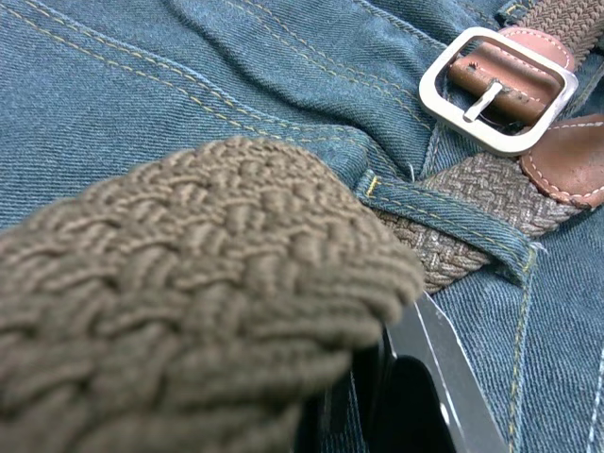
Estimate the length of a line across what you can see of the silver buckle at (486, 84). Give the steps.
Physical size ≈ 4.2 cm
Edge pixels: (439, 56), (550, 123)
Size in the image = sqrt((550 - 439)^2 + (123 - 56)^2) = 130 px
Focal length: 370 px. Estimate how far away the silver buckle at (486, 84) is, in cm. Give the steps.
Distance = focal length * physical size / size in the image = 370 * 4.2 / 130 = 12.0 cm
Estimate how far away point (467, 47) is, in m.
0.131
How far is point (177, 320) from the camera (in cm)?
7.1
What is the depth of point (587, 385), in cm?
9.2
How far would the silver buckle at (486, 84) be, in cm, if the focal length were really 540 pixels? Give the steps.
Distance = focal length * physical size / size in the image = 540 * 4.2 / 130 = 17.4 cm
